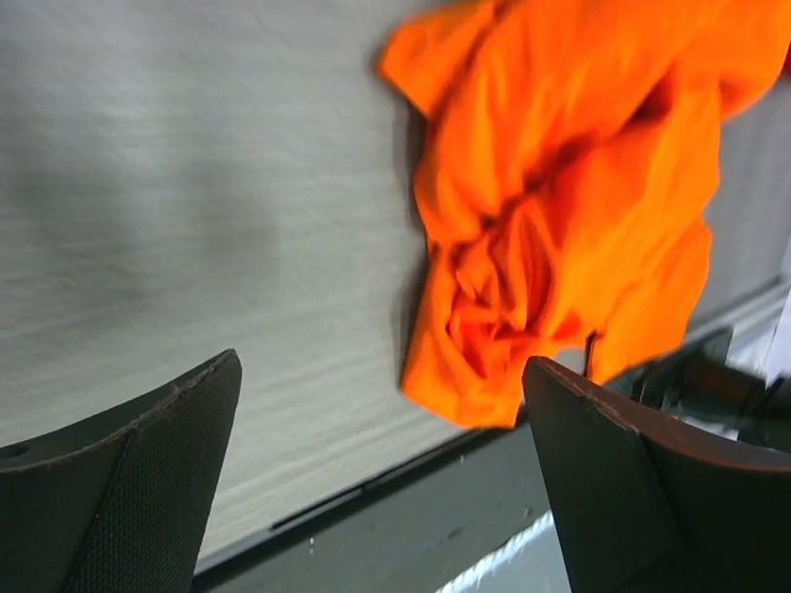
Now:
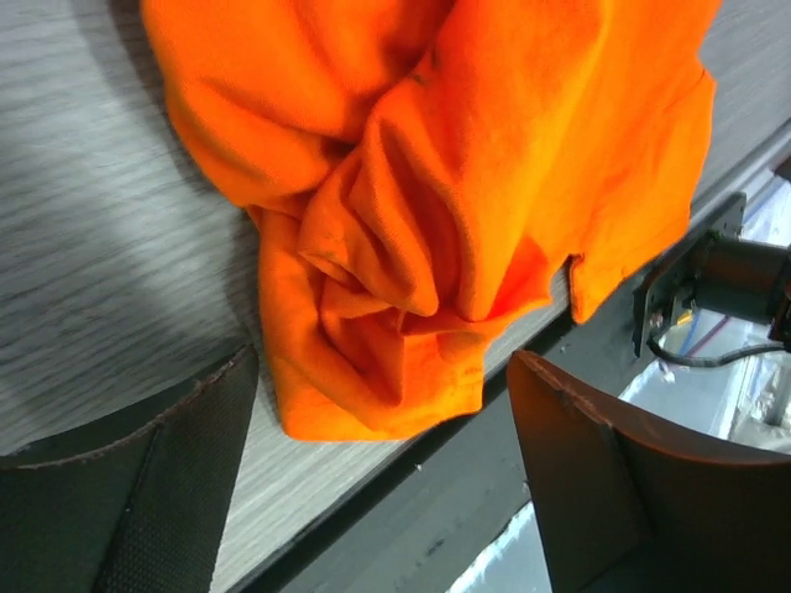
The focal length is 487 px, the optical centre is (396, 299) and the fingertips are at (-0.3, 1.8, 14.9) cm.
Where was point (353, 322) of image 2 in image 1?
[467, 326]
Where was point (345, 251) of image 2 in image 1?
[481, 280]
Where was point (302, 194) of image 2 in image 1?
[464, 245]
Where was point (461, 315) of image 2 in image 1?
[536, 334]
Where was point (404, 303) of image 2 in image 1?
[508, 316]
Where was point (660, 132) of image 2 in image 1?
[669, 261]
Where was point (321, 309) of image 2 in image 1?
[453, 313]
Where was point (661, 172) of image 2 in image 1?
[666, 291]
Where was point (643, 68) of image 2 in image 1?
[664, 215]
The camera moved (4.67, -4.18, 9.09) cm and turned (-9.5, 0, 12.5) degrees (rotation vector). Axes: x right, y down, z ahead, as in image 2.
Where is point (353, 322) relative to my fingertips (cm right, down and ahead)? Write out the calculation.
Same point in image 1: (467, 326)
Lens distortion: small
With the camera's turn undone = (467, 326) rotated by (9.5, 0, -12.5) degrees = (463, 229)
Parallax in x = 463 - 353 = 110 px
Pixels from centre = 463 - 396 = 67 px
Depth = (focal length * move right - pixels from centre * move ahead) / parallax = (487 * 4.67 - 67 * 9.09) / 110 = (2274.29 - 609.03) / 110 = 1665.26 / 110 = 15.1 cm
Right of the camera = (x - centre x) * depth / focal length = (353 - 396) * 15.1 / 487 = -1.3 cm
Down from the camera = (y - centre y) * depth / focal length = (322 - 299) * 15.1 / 487 = 0.7 cm
From the fingertips = (right, down, depth) - fingertips = (-1.3, 0.7, 15.1) - (-0.3, 1.8, 14.9) = (-1.0, -1.1, 0.2) cm
If I closed now, would that point be between the fingertips? maybe
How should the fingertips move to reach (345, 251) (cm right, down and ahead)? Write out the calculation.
Same point in image 1: (481, 280)
Lens distortion: small
With the camera's turn undone = (481, 280) rotated by (9.5, 0, -12.5) degrees = (468, 180)
Parallax in x = 468 - 345 = 123 px
Pixels from centre = 468 - 396 = 72 px
Depth = (focal length * move right - pixels from centre * move ahead) / parallax = (487 * 4.67 - 72 * 9.09) / 123 = (2274.29 - 654.48) / 123 = 1619.81 / 123 = 13.2 cm
Right of the camera = (x - centre x) * depth / focal length = (345 - 396) * 13.2 / 487 = -1.4 cm
Down from the camera = (y - centre y) * depth / focal length = (251 - 299) * 13.2 / 487 = -1.3 cm
From the fingertips = (right, down, depth) - fingertips = (-1.4, -1.3, 13.2) - (-0.3, 1.8, 14.9) = (-1.1, -3.1, -1.7) cm
If I closed now, would that point be between the fingertips? no
